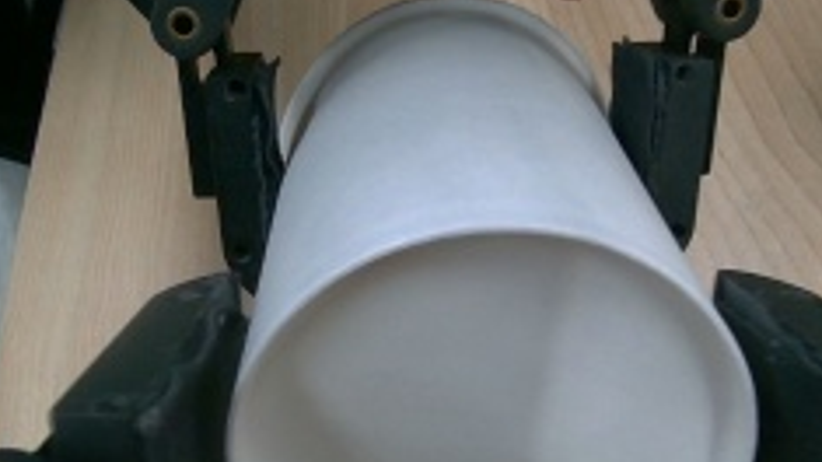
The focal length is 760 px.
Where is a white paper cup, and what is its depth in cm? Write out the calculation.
Pixel: (494, 411)
Opposite edges: (232, 459), (663, 227)
Size in the image = √((663 - 232)² + (459 - 227)²) = 489 px
Actual size ≈ 4.9 cm
Depth = focal length × actual size / size in the image = 760 × 4.9 / 489 = 7.6 cm
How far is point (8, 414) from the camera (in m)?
0.212
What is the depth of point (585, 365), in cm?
7.3
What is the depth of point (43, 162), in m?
0.265
